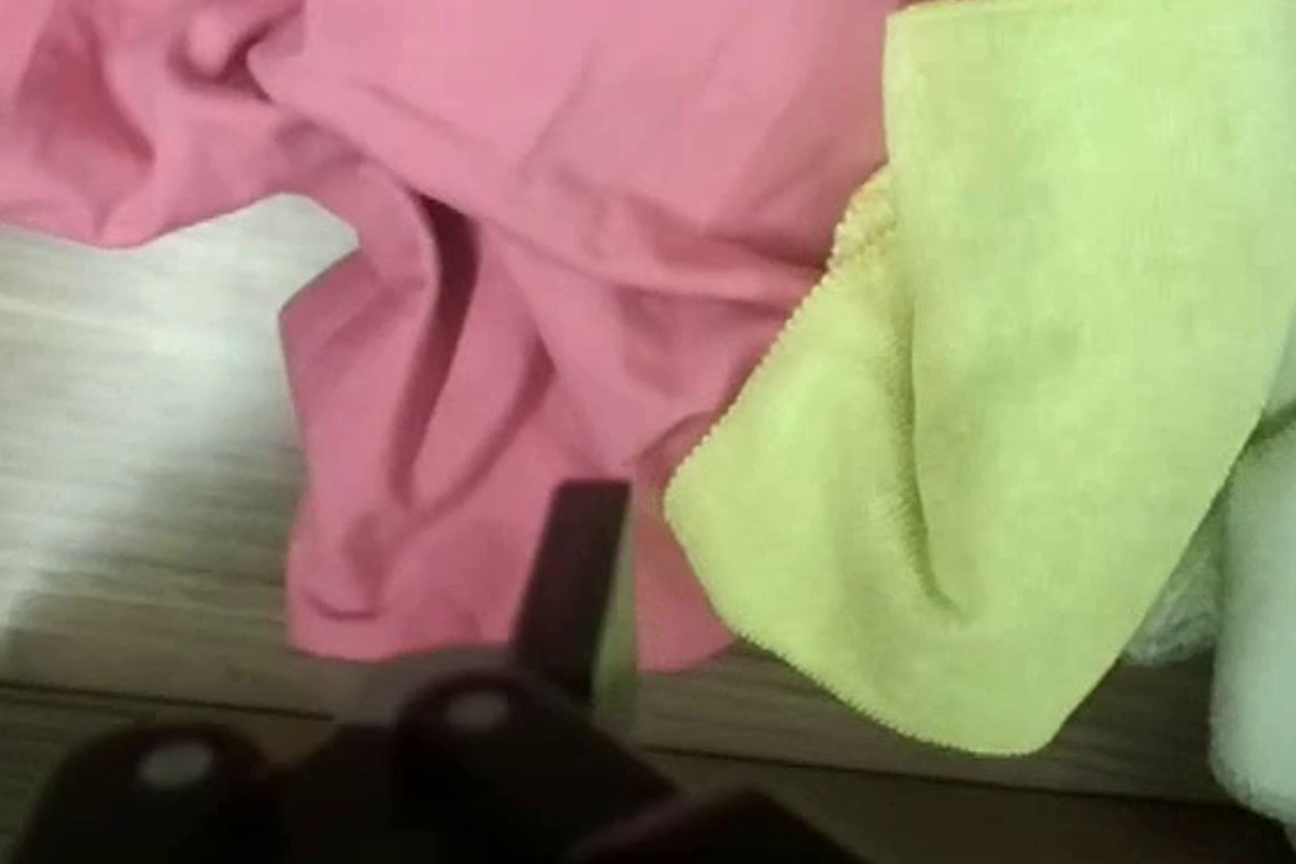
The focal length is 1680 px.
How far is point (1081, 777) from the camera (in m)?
0.412
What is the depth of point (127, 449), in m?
0.392
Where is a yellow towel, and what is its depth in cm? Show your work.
Position in the image: (954, 476)
Edges: (888, 147), (1284, 334)
Apparent span = sqrt((1284 - 888)^2 + (334 - 147)^2) = 438 px
True span ≈ 8.4 cm
Depth = focal length * true span / apparent span = 1680 * 8.4 / 438 = 32.2 cm
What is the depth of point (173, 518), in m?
0.395
